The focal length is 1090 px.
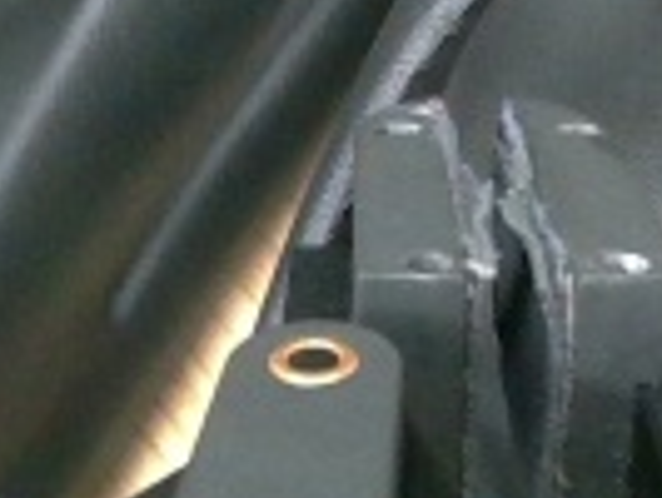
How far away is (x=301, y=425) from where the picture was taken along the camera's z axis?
0.066 metres

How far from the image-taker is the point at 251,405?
0.069m

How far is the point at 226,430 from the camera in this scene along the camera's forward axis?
0.218 ft

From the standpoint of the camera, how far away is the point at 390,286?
0.077 metres

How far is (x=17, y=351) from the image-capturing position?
171 millimetres

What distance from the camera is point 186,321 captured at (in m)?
0.178
